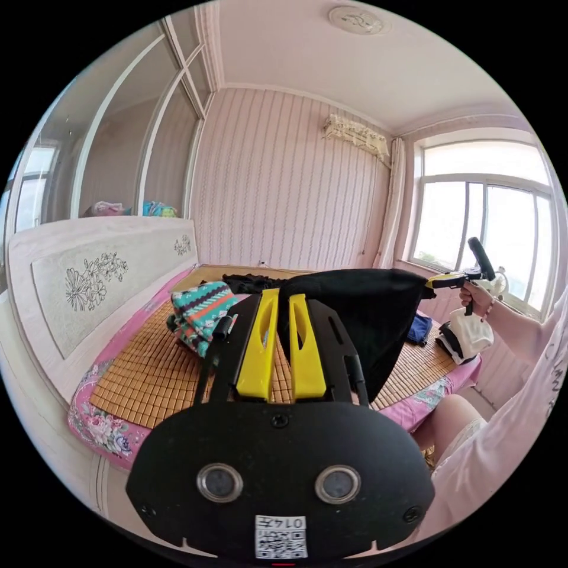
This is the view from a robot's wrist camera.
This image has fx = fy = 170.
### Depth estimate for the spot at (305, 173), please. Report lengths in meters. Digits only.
2.1

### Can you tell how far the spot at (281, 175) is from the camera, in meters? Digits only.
2.1

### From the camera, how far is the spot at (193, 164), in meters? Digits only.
1.7

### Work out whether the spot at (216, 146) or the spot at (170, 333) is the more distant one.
spot at (216, 146)

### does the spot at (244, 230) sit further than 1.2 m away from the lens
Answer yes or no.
Yes.

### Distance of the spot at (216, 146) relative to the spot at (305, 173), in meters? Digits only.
1.4

